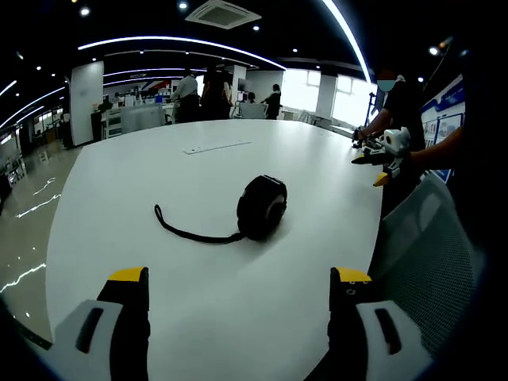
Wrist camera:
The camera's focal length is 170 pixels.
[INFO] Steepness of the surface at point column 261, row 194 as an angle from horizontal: 39 degrees
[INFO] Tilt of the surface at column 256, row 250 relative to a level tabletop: 0 degrees
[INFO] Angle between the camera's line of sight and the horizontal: 31 degrees
